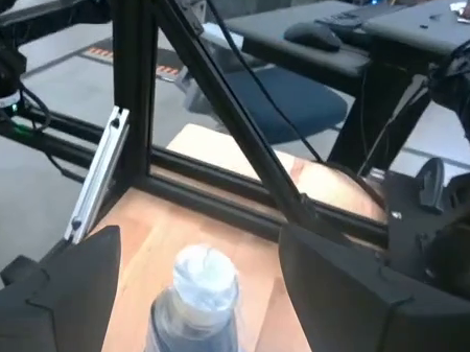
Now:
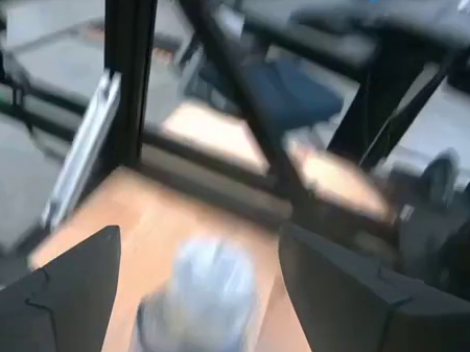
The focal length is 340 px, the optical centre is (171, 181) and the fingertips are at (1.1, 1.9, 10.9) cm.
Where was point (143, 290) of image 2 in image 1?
[154, 297]
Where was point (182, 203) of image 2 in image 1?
[188, 218]
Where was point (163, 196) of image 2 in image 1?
[171, 213]
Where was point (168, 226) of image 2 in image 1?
[176, 239]
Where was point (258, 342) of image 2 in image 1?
[259, 339]
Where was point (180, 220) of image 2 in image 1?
[187, 234]
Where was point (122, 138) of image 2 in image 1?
[133, 160]
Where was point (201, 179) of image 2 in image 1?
[204, 195]
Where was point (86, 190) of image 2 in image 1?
[102, 209]
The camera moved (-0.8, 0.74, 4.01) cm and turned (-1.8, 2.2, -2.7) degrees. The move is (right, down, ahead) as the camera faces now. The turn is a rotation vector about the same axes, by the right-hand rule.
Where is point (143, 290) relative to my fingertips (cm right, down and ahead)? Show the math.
Match in image 1: (154, 297)
Lens distortion: small
With the camera's turn undone = (154, 297) rotated by (1.8, -2.2, 2.7) degrees = (136, 284)
Disparity in x = 136 - 143 = -7 px, too small to triangulate
Depth ≈ 27.7 cm
Right of the camera = (x - centre x) × depth / focal length = (143 - 171) × 27.7 / 340 = -2.3 cm
Down from the camera = (y - centre y) × depth / focal length = (290 - 181) × 27.7 / 340 = 8.9 cm
Offset = (right, down, depth) - fingertips = (-2.3, 8.9, 27.7) - (1.1, 1.9, 10.9) = (-3.4, 7.0, 16.8) cm
Is that point where the fingertips would close? no
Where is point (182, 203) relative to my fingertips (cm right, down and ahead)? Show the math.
Match in image 1: (188, 218)
Lens distortion: small
With the camera's turn undone = (188, 218) rotated by (1.8, -2.2, 2.7) degrees = (173, 208)
Disparity in x = 173 - 182 = -9 px, too small to triangulate
Depth ≈ 35.8 cm
Right of the camera = (x - centre x) × depth / focal length = (182 - 171) × 35.8 / 340 = 1.2 cm
Down from the camera = (y - centre y) × depth / focal length = (203 - 181) × 35.8 / 340 = 2.3 cm
Offset = (right, down, depth) - fingertips = (1.2, 2.3, 35.8) - (1.1, 1.9, 10.9) = (0.1, 0.4, 24.9) cm
Is that point where the fingertips would close? no
